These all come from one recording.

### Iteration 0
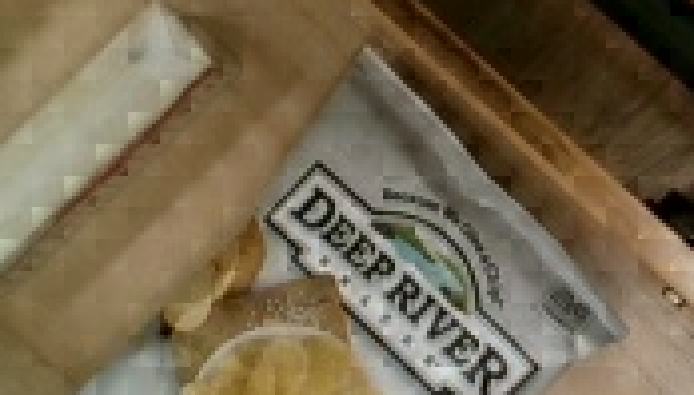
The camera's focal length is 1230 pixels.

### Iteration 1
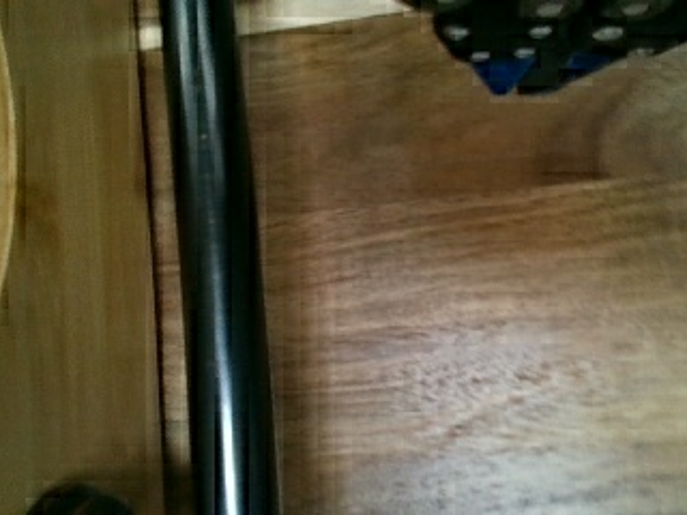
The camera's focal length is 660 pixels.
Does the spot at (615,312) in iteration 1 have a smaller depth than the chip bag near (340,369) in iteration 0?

Yes.

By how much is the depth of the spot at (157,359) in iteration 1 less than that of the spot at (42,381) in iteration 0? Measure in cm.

22.3 centimeters.

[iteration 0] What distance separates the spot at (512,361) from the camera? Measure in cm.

39.7 centimeters.

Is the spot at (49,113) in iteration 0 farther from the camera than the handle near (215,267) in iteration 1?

Yes.

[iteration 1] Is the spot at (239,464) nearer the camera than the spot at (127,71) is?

Yes.

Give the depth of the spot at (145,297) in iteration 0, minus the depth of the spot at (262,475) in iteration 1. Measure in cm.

29.2 centimeters.

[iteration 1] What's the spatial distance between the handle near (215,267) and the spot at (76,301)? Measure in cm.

5.1 centimeters.

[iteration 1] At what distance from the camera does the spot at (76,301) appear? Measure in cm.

20.0 centimeters.

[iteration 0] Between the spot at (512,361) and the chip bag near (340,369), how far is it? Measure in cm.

5.5 centimeters.

